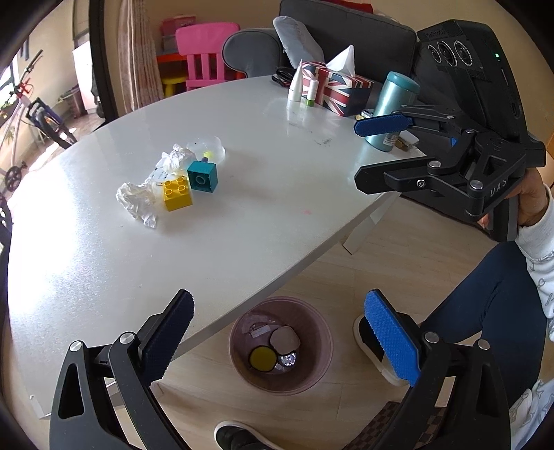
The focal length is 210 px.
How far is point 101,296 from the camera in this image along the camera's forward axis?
159 millimetres

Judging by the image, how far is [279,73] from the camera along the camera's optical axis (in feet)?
1.580

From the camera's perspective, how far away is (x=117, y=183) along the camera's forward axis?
243 mm

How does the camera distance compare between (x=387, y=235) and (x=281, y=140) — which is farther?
(x=387, y=235)

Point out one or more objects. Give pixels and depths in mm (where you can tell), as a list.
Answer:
- clear lid [206,148]
- teal brick [202,176]: 231 mm
- table [242,224]: 230 mm
- trash bin [280,345]: 528 mm
- flag-print tissue box [333,88]: 391 mm
- yellow brick [177,193]: 219 mm

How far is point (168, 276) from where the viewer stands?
0.186m

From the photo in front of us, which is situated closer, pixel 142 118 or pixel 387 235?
pixel 142 118

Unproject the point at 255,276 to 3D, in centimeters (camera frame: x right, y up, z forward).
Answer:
(-2.4, -4.0, 19.9)

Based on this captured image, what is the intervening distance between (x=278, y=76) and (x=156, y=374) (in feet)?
2.173

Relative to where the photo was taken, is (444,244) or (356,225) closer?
(356,225)

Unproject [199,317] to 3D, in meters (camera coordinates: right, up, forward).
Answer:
(-0.072, -0.074, 0.170)

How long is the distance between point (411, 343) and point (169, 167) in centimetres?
29.4

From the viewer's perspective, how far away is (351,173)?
0.306 meters

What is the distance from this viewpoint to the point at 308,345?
19.50 inches

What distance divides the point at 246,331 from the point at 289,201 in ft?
1.437

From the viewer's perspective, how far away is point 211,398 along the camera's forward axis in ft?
1.453

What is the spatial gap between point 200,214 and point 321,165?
187 millimetres

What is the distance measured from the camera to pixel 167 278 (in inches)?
7.26
